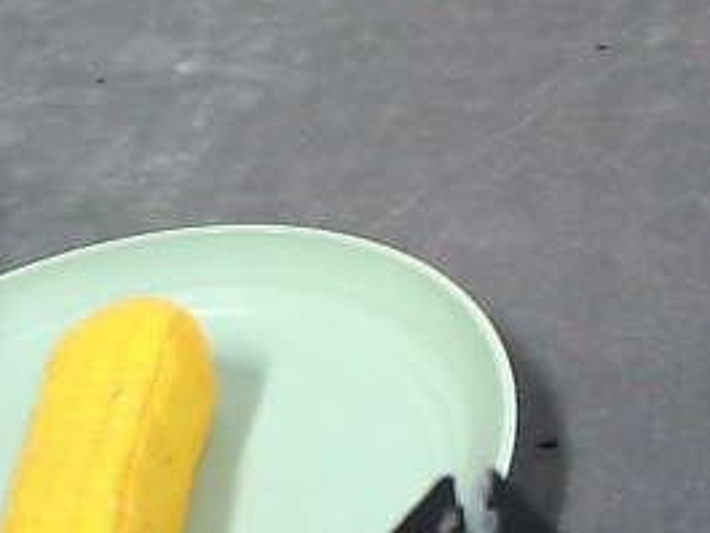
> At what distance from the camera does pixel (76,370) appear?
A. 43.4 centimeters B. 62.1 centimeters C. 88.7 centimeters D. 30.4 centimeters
D
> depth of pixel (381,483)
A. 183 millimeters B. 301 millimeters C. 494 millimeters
B
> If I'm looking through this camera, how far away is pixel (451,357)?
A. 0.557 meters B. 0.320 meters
B
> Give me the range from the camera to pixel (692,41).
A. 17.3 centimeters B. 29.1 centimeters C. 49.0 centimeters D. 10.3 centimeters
C
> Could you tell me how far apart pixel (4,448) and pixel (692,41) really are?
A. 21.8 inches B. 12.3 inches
B
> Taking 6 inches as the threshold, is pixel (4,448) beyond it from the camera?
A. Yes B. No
A
